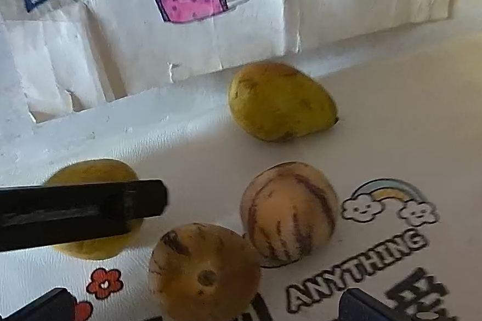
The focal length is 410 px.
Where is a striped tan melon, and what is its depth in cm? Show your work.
Position in the image: (288, 205)
Edges: (264, 171), (312, 251)
Size in pixels = sqrt((312 - 264)^2 + (251 - 171)^2) = 93 px
Real size ≈ 4.6 cm
Depth = focal length * real size / size in pixels = 410 * 4.6 / 93 = 20.3 cm
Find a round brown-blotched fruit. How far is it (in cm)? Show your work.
Position in the image: (203, 269)
Edges: (149, 260), (257, 291)
Size in pixels = sqrt((257 - 149)^2 + (291 - 260)^2) = 112 px
Real size ≈ 5.0 cm
Depth = focal length * real size / size in pixels = 410 * 5.0 / 112 = 18.3 cm
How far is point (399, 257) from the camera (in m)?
0.20
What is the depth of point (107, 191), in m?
0.14
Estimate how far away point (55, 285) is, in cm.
22.6
